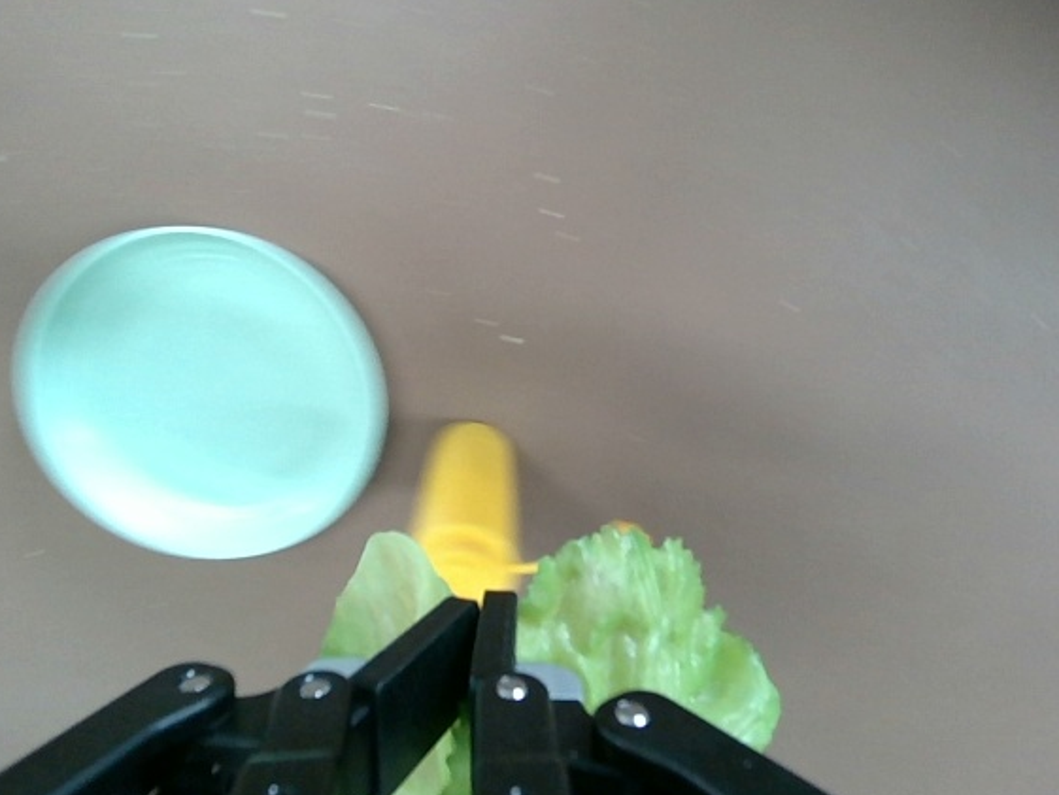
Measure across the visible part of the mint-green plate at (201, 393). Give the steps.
Actual size ≈ 19.7 cm
Edge pixels: (200, 229), (200, 558)
Apparent size = 558 - 229 = 329 px
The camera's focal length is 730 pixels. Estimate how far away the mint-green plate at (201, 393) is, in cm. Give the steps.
Depth = focal length · actual size / apparent size = 730 · 19.7 / 329 = 43.7 cm
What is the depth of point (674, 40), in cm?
39.6
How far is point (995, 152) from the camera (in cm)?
42.0
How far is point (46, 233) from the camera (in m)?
0.408
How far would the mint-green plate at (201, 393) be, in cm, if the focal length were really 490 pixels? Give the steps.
Depth = focal length · actual size / apparent size = 490 · 19.7 / 329 = 29.3 cm
